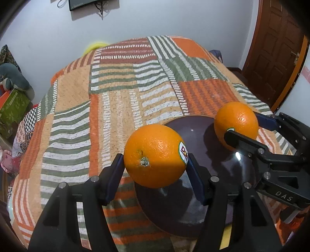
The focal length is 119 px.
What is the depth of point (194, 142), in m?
0.178
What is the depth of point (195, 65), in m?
0.311
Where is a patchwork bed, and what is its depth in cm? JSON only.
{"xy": [116, 97], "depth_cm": 25.9}
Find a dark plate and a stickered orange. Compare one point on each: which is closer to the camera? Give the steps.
Dark plate: at (193, 203), depth ≈ 13.6 cm
Stickered orange: at (155, 156), depth ≈ 9.0 cm
Depths: 9.0 < 13.6
Closer to the camera: stickered orange
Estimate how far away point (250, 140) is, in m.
0.088
